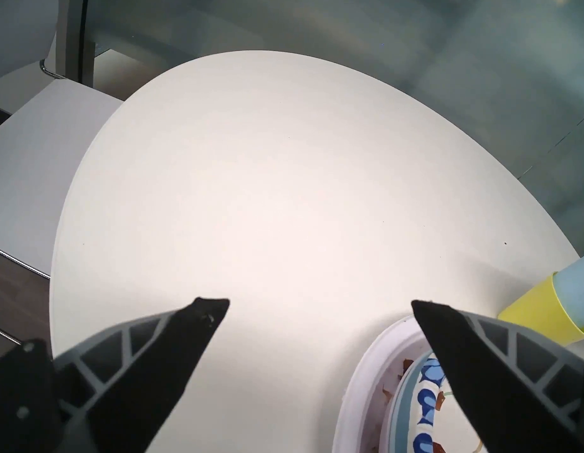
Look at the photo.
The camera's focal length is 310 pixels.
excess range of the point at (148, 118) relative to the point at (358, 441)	118 millimeters
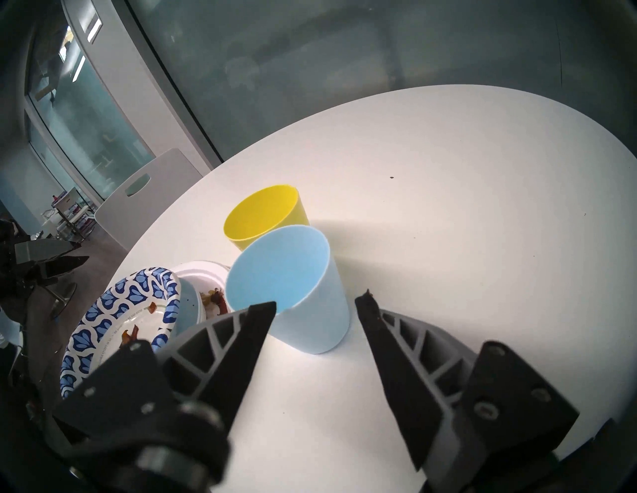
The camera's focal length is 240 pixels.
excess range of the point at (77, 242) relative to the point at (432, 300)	3600 millimeters
